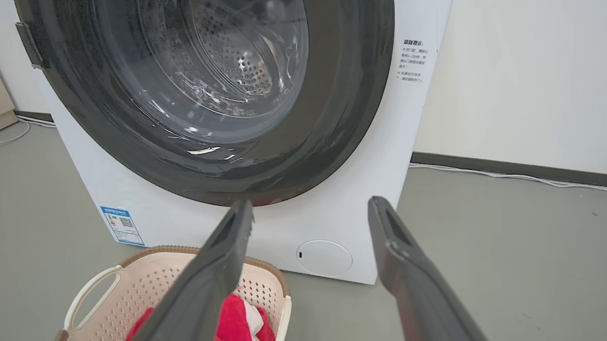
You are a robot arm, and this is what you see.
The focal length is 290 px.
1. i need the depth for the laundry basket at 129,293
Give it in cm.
51.1cm.
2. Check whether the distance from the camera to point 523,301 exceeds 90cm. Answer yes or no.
No.
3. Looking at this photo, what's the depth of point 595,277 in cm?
64.2cm.
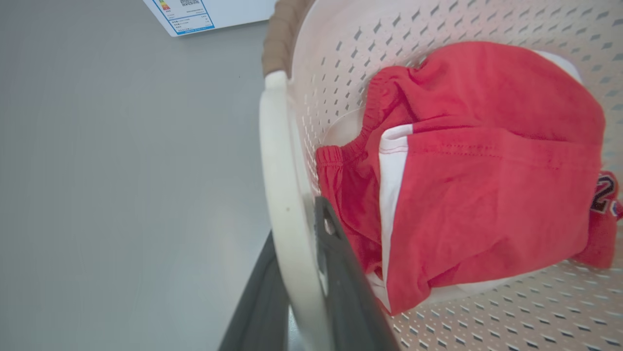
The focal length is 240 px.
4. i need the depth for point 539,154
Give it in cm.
13.6cm.
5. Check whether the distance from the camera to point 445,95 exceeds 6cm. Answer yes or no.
Yes.
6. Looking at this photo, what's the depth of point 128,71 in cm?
24.9cm.
